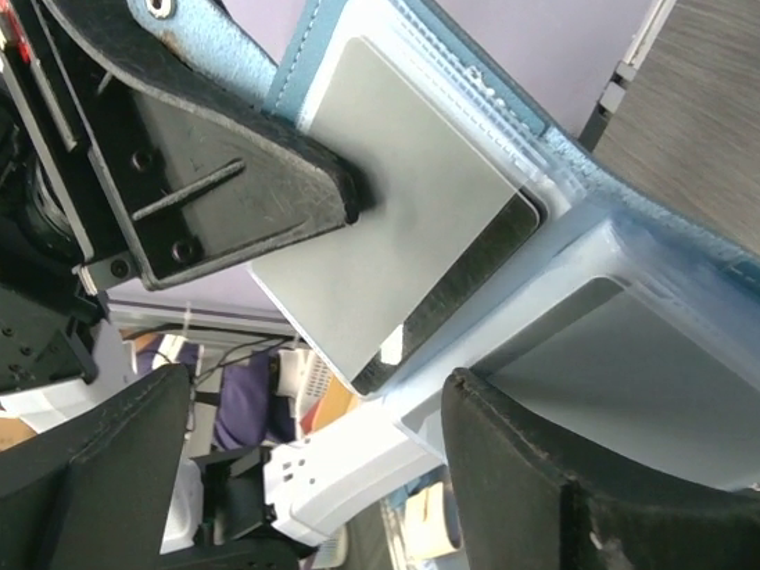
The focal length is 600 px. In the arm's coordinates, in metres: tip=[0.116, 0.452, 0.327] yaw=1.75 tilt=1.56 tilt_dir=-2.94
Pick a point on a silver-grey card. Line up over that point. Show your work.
Silver-grey card: pixel (394, 230)
Spot straight below the gripper: right of the picture
Error right in the picture ~ 0.036 m, after correcting for the viewing angle (in raw pixels, the point is left of the landing spot)
Error up in the picture ~ 0.020 m
Picture right, in the arm's axes = (cos(yaw), sin(yaw)) = (cos(1.75), sin(1.75)) = (-0.178, 0.984)
Picture up, in the arm's axes = (-sin(yaw), cos(yaw)) = (-0.984, -0.178)
Move = error right * picture right + error up * picture up = 0.036 * (-0.178, 0.984) + 0.020 * (-0.984, -0.178) = (-0.026, 0.032) m
Goal = tip + move = (0.116, 0.452) + (-0.026, 0.032) = (0.090, 0.484) m
Distance to move = sqrt((-0.026)**2 + 0.032**2) = 0.041 m
Already lined up (within 0.02 m)? 0.041 >= 0.02, so no
